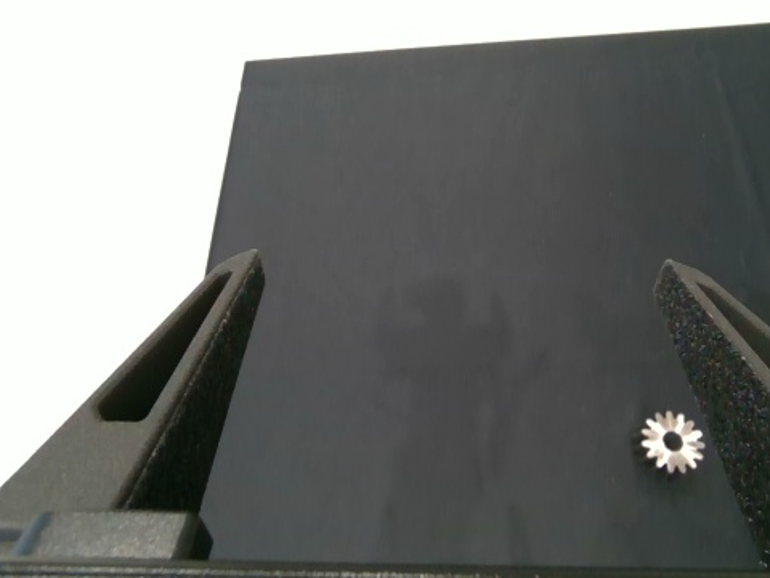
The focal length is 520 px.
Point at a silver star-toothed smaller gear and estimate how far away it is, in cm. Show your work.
Position in the image: (671, 442)
Edge pixels: (642, 442), (701, 442)
Size in the image = 701 - 642 = 59 px
Physical size ≈ 5.1 cm
Distance from the camera = focal length × physical size / size in the image = 520 × 5.1 / 59 = 44.9 cm
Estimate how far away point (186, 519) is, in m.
0.065
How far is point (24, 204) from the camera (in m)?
0.645
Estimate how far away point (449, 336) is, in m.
0.521
